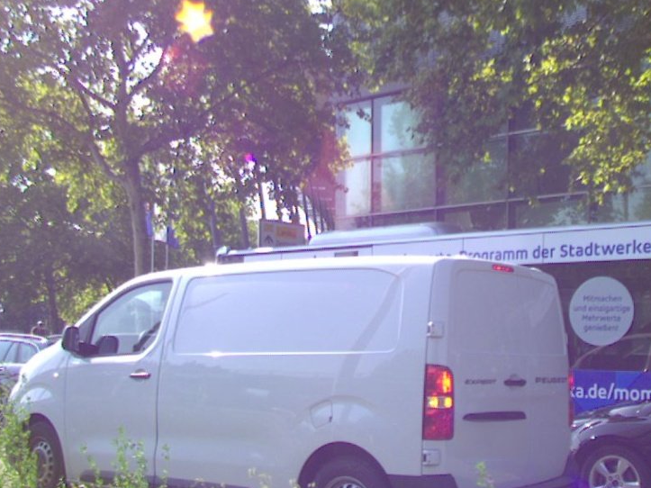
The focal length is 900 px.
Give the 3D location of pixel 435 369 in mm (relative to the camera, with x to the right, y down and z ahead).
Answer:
(611, 678, 4910)

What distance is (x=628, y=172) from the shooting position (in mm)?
18817

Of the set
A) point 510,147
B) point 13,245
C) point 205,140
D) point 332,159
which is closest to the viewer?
point 510,147

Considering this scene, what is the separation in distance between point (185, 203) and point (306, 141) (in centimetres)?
602

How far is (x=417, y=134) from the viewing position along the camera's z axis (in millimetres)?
18640

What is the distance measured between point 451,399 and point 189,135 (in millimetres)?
19412

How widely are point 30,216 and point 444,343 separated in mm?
49421

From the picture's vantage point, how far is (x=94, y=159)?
23.7 metres

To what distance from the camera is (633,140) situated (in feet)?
61.3

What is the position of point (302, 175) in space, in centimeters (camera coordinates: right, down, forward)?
(-64, -194, 2652)

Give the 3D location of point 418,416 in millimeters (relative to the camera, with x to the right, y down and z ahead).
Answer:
(515, 923, 4885)

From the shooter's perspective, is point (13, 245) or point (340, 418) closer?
point (340, 418)

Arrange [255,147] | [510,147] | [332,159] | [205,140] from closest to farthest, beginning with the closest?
[510,147] < [332,159] < [255,147] < [205,140]

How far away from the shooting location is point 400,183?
35.5 meters

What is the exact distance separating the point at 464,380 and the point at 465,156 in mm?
12696

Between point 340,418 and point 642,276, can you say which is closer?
point 340,418

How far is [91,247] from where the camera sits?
53158mm

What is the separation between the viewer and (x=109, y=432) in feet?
21.7

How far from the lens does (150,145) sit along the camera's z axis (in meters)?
23.3

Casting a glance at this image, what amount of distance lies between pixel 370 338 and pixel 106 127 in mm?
19905

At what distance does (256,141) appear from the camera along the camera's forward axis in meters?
24.6

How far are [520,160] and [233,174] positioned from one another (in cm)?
1116
